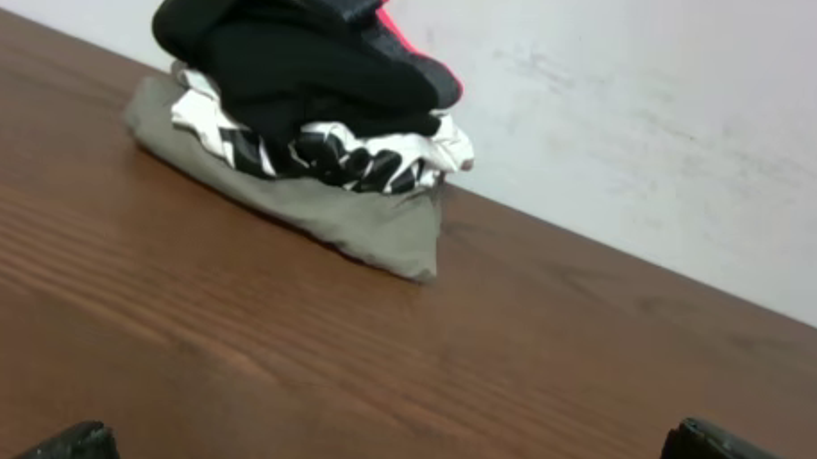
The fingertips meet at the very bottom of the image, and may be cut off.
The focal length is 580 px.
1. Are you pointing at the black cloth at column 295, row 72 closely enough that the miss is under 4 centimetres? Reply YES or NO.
NO
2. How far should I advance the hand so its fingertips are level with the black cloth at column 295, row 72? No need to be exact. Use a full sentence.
The fingertips would draw even with the black cloth at column 295, row 72 after a forward move of 0.36 metres.
